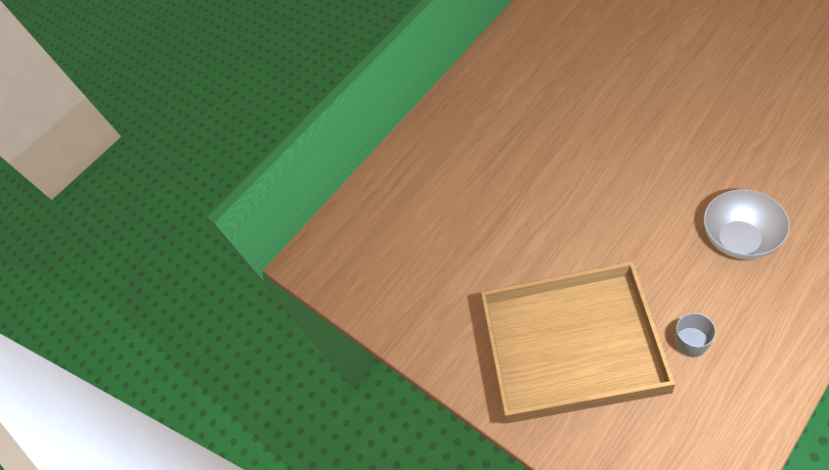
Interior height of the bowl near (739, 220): 4.7 cm
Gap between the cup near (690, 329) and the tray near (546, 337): 2.4 cm
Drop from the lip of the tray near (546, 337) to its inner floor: 3.3 cm
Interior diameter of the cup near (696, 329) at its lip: 5.0 cm
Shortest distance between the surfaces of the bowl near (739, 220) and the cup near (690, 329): 11.5 cm
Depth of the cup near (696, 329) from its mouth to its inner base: 4.3 cm
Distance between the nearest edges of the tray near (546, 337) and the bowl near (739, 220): 12.0 cm
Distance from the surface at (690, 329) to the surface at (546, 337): 21.2 cm
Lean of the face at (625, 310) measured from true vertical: 90°
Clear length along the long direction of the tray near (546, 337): 23.0 cm
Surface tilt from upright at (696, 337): 90°
